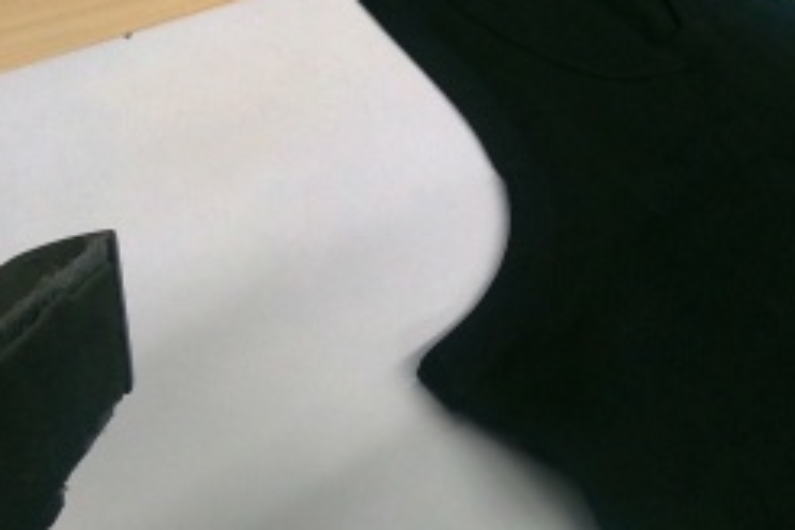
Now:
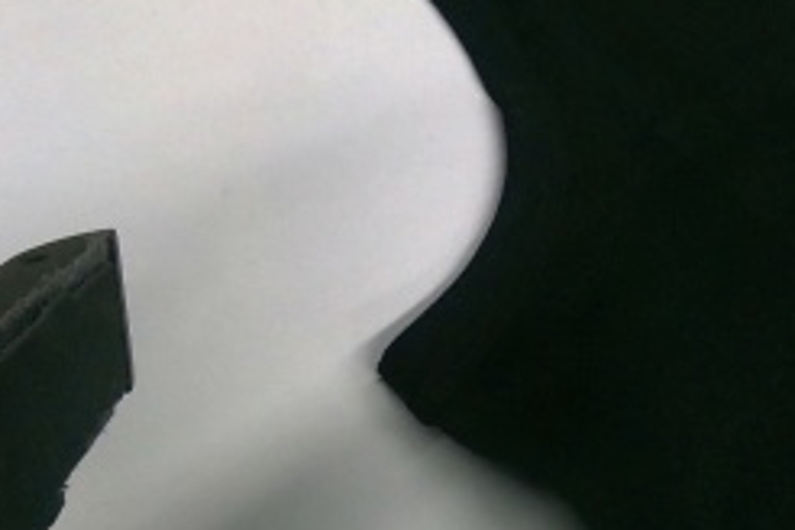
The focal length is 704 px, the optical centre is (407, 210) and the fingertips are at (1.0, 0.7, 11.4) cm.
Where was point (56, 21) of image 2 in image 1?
[171, 133]
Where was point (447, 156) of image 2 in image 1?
[465, 218]
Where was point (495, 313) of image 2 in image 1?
[503, 330]
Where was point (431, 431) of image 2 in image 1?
[457, 415]
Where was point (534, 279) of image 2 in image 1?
[533, 305]
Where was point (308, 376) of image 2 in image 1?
[356, 384]
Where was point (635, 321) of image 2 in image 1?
[611, 335]
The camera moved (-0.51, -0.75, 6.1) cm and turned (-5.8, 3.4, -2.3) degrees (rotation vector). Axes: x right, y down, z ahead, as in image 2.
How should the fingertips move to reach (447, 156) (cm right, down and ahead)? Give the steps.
Match in image 1: (465, 218)
Lens distortion: small
With the camera's turn undone = (465, 218) rotated by (5.8, -3.4, 2.3) degrees = (424, 148)
Disparity in x = 424 − 447 = -23 px
Pixels from centre = 424 − 407 = 17 px
Depth = (focal length × move right − pixels from centre × move ahead) ÷ disparity = (704 × (-0.51) − 17 × 6.1) ÷ (-23) = (-359.04 − 103.7) ÷ (-23) = -462.74 ÷ (-23) = 20.1 cm
Right of the camera = (x − centre x) × depth ÷ focal length = (447 − 407) × 20.1 ÷ 704 = 1.1 cm
Down from the camera = (y − centre y) × depth ÷ focal length = (156 − 210) × 20.1 ÷ 704 = -1.5 cm
From the fingertips = (right, down, depth) − fingertips = (1.1, -1.5, 20.1) − (1.0, 0.7, 11.4) = (0.1, -2.2, 8.7) cm
Between the fingers? no
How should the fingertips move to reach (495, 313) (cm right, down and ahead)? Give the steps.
Match in image 1: (503, 330)
Lens distortion: small
With the camera's turn undone = (503, 330) rotated by (5.8, -3.4, 2.3) degrees = (456, 260)
Disparity in y = 260 − 313 = -53 px
Pixels from centre = 260 − 210 = 50 px
Depth = (focal length × move down − pixels from centre × move ahead) ÷ disparity = (704 × (-0.75) − 50 × 6.1) ÷ (-53) = (-528 − 305) ÷ (-53) = -833 ÷ (-53) = 15.7 cm
Right of the camera = (x − centre x) × depth ÷ focal length = (495 − 407) × 15.7 ÷ 704 = 2.0 cm
Down from the camera = (y − centre y) × depth ÷ focal length = (313 − 210) × 15.7 ÷ 704 = 2.3 cm
From the fingertips = (right, down, depth) − fingertips = (2.0, 2.3, 15.7) − (1.0, 0.7, 11.4) = (1.0, 1.6, 4.3) cm
Between the fingers? no
